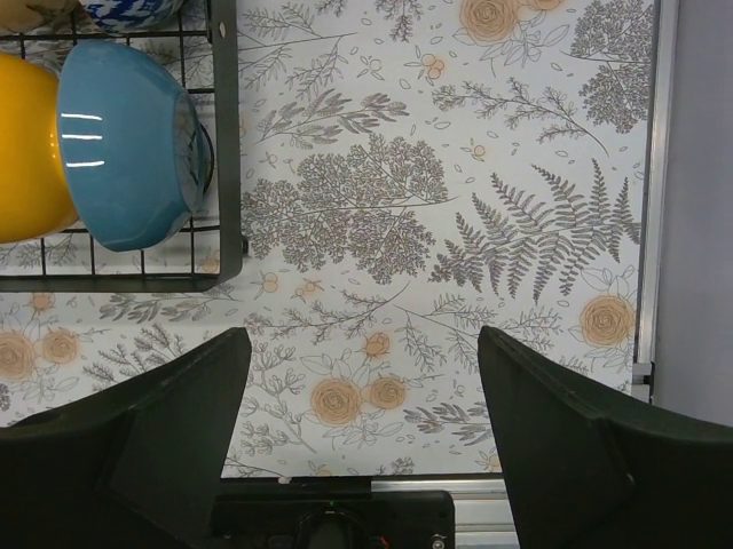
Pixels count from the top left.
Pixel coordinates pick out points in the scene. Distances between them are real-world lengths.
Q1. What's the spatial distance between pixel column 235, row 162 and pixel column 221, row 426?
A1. 21.4cm.

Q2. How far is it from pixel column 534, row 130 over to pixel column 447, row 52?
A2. 8.2cm.

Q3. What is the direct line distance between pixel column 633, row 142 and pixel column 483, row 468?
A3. 27.1cm.

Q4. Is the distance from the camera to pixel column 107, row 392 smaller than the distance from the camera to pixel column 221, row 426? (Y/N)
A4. Y.

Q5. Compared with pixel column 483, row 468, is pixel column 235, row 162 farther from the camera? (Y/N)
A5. N.

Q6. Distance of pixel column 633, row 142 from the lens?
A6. 31.7cm.

